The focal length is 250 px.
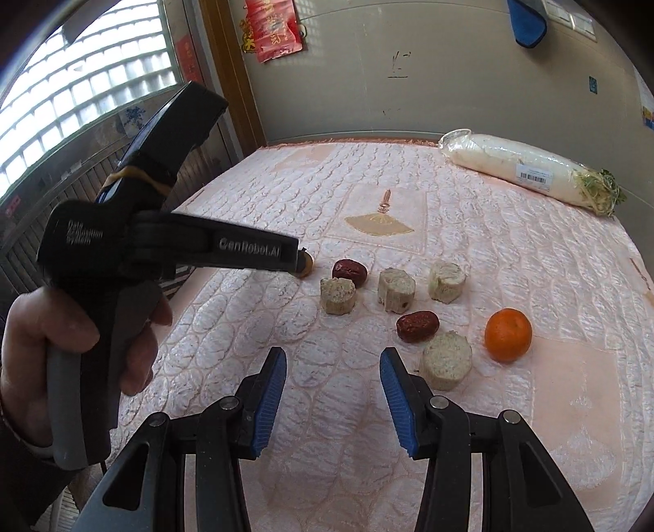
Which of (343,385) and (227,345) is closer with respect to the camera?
(343,385)

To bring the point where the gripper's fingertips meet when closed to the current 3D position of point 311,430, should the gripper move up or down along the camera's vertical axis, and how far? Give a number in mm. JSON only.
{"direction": "down", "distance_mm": 45}

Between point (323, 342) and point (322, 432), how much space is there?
6.3 cm

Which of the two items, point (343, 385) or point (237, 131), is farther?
point (237, 131)

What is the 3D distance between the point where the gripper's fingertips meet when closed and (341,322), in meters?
0.055

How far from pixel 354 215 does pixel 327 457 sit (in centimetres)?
24.3

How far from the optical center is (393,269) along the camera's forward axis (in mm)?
184

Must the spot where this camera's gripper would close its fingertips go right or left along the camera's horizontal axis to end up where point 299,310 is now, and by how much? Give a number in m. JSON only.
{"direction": "left", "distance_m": 0.024}

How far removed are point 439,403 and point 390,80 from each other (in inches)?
27.88

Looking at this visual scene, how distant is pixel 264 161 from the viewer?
1.677 ft

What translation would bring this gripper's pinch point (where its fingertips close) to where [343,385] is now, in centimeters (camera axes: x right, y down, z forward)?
(0.9, 2.2, 2.0)

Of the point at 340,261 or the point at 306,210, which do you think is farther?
the point at 306,210

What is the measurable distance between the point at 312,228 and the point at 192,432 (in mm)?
237

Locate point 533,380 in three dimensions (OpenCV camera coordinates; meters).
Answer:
(0.136, 0.059, 0.117)

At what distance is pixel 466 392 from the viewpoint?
0.128 meters

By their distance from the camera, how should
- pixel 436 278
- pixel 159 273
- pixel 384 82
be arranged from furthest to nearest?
pixel 384 82 → pixel 436 278 → pixel 159 273

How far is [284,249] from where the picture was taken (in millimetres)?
126

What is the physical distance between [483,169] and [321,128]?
52.9 cm

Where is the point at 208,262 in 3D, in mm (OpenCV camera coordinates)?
(-49, -12, 95)

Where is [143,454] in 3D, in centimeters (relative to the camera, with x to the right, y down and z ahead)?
(-5.4, 4.8, 4.7)

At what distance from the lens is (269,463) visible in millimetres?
120

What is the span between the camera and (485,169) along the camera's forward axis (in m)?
0.296

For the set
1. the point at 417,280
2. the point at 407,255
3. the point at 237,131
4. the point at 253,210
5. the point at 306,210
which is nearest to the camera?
the point at 417,280

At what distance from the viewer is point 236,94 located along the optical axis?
0.570 m

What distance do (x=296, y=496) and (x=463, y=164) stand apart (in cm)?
44.6

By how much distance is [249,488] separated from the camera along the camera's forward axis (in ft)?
0.357

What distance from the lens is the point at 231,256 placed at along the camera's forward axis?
102mm
